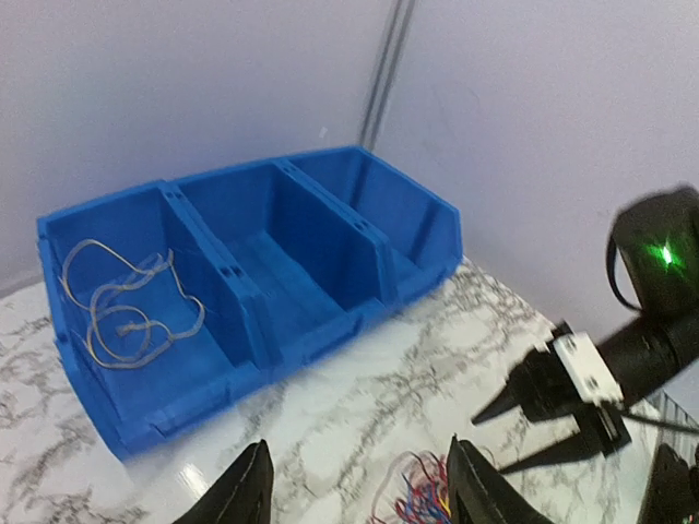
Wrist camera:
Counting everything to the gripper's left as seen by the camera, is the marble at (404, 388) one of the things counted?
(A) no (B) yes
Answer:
A
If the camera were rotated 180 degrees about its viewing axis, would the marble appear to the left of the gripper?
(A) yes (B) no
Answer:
A
